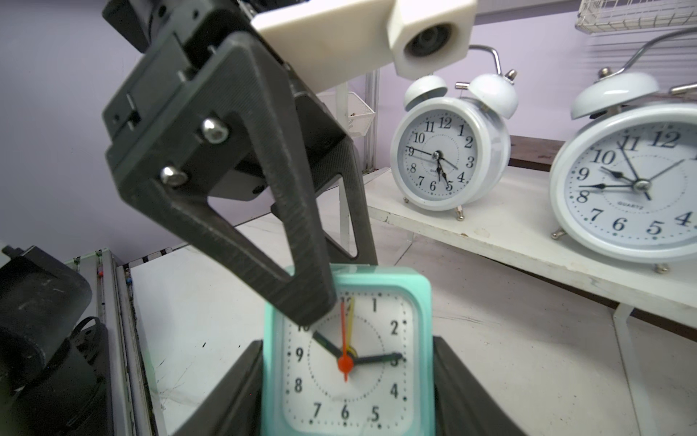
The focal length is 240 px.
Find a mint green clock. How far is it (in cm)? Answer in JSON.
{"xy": [349, 368], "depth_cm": 8.1}
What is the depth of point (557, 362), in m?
0.270
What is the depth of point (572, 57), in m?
0.450
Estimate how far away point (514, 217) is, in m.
0.207
